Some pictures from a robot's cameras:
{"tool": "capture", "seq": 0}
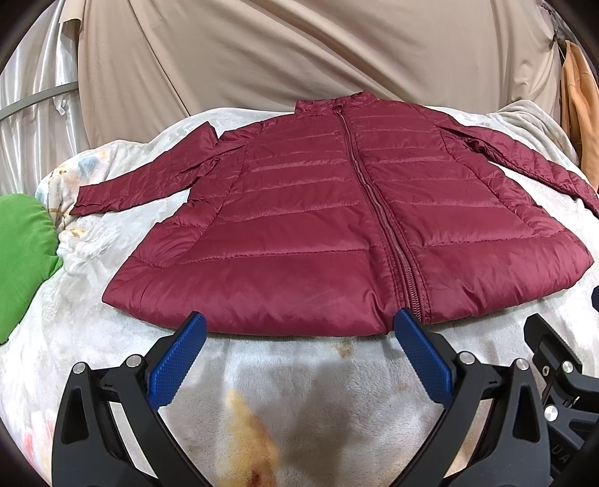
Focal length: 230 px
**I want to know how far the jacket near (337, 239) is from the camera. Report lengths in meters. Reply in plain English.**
Looks like 0.187 m.

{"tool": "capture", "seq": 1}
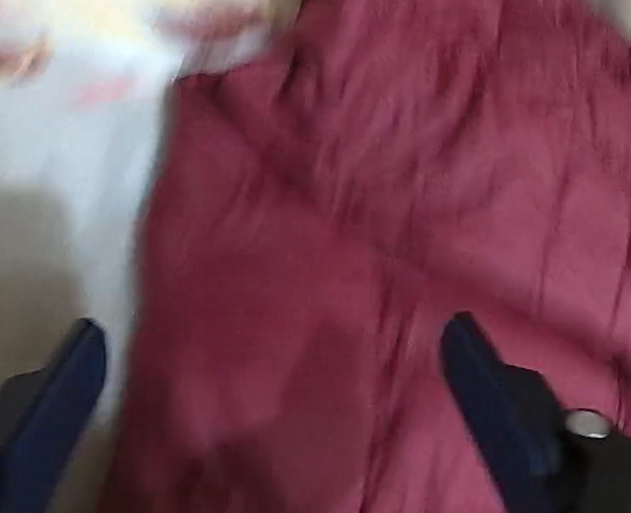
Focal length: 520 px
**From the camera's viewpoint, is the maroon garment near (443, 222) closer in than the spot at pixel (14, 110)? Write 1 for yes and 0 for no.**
0

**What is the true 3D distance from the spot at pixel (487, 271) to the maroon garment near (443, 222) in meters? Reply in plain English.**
It's about 0.031 m.

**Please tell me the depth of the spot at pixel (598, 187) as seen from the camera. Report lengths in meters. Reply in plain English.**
I'd estimate 0.304 m.

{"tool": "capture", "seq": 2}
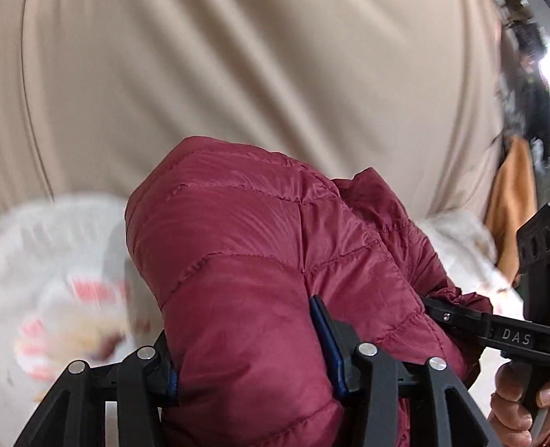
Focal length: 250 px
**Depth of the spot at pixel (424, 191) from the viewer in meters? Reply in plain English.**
Approximately 0.669 m.

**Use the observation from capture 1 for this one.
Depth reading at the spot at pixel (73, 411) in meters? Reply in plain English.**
Estimated at 0.089 m.

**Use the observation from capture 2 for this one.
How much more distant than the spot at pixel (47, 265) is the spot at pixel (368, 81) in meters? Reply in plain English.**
By about 0.153 m.

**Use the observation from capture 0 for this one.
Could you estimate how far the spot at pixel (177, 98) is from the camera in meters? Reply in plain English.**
Its depth is about 0.549 m.

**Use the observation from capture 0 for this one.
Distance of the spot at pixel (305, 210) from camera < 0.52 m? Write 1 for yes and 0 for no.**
1

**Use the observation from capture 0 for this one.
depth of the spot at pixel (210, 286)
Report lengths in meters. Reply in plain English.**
Around 0.161 m.

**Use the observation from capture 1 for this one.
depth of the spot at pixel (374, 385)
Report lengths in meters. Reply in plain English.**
0.173 m.

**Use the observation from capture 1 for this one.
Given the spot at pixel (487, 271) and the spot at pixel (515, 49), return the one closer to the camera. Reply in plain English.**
the spot at pixel (487, 271)

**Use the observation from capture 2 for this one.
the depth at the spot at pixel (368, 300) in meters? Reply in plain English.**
The camera is 0.114 m from the spot at pixel (368, 300).

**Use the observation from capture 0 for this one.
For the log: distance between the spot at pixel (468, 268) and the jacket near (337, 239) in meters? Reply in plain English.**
Looks like 0.109 m.

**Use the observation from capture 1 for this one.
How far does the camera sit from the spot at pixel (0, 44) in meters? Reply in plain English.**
I'd say 0.146 m.

